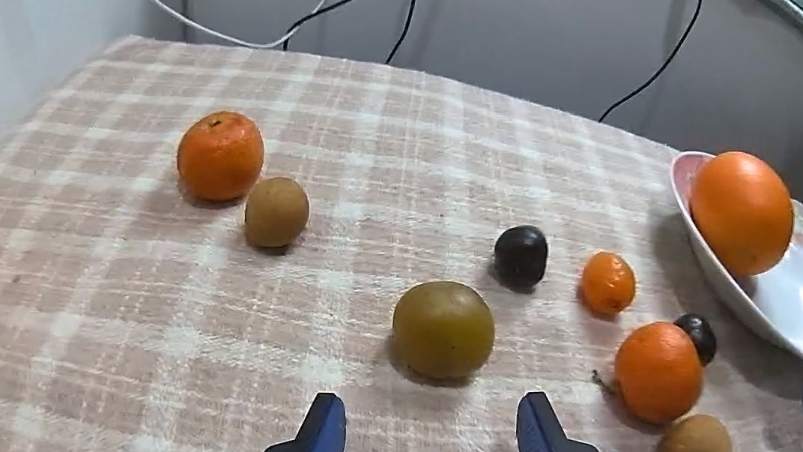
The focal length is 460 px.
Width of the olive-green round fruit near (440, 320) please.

Something like 33 millimeters.

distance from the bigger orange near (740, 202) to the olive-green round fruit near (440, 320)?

I'd say 179 millimeters.

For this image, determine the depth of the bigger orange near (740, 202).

202 millimeters.

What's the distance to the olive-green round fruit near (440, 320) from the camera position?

The olive-green round fruit near (440, 320) sits about 142 millimeters away.

